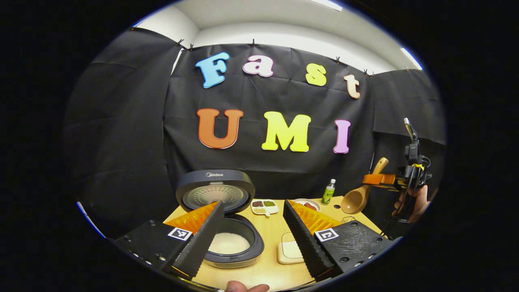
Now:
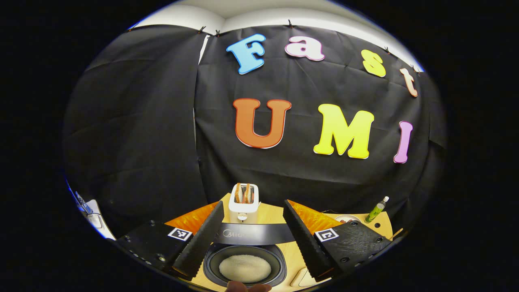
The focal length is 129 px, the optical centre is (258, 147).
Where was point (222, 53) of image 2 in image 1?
[192, 67]
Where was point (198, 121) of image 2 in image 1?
[167, 127]
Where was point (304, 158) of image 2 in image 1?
[256, 154]
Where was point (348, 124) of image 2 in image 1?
[288, 126]
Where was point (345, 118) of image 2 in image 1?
[286, 121]
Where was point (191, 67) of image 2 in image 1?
[164, 78]
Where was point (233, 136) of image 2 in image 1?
[196, 139]
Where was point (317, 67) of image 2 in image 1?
[265, 82]
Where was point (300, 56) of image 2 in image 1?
[253, 73]
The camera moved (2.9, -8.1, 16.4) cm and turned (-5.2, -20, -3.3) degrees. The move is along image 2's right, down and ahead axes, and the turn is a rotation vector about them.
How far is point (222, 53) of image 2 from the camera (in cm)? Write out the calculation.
In image 1: (192, 67)
Lens distortion: too large to triangulate
Depth ≈ 59.6 cm
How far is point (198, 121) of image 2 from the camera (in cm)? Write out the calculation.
In image 1: (167, 127)
Lens distortion: too large to triangulate
Depth ≈ 71.4 cm
